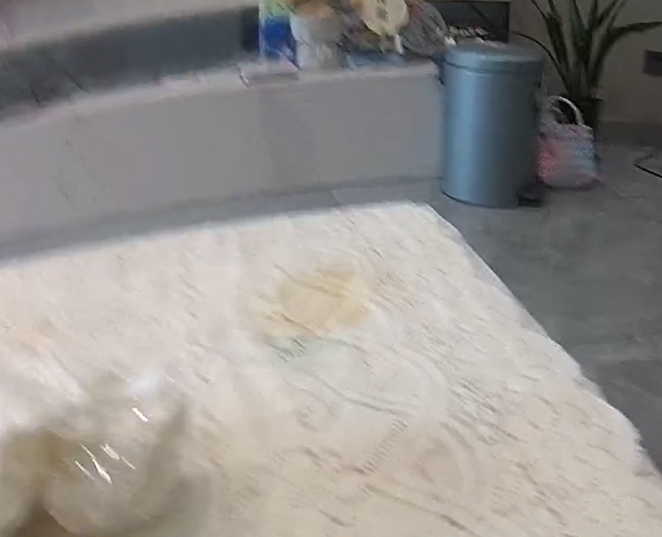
Operator: From where this photo was taken, how far away is the surface at (303, 301)? Answer in a sentence.
Robot: The camera sees the surface at (303, 301) at a depth of 44.1 cm.
Operator: Calculate the distance from the surface at (108, 300) to the surface at (303, 301). Answer in a sentence.
Robot: The Euclidean distance from the surface at (108, 300) to the surface at (303, 301) measures 14.2 cm.
Operator: From where this photo was taken, how far away is the surface at (602, 383)? Answer in a sentence.
Robot: In this image, the depth of the surface at (602, 383) is roughly 97.1 cm.
Operator: In this picture, how far from the camera is the surface at (616, 90)? Answer in a sentence.
Robot: The camera is separated from the surface at (616, 90) by 201.1 cm.
Operator: i need the depth for the surface at (108, 300)
Answer in a sentence.
Robot: The surface at (108, 300) lies at roughly 46.0 cm from the camera.
Operator: Of the two, the surface at (297, 144) and the surface at (1, 455), which is closest to the camera? Answer in a sentence.
Robot: Of the surface at (297, 144) and the surface at (1, 455), the shallower in depth is the surface at (1, 455).
Operator: what depth is the surface at (530, 99) at
Tell me briefly.
Robot: The surface at (530, 99) sits 150.4 cm from the camera.
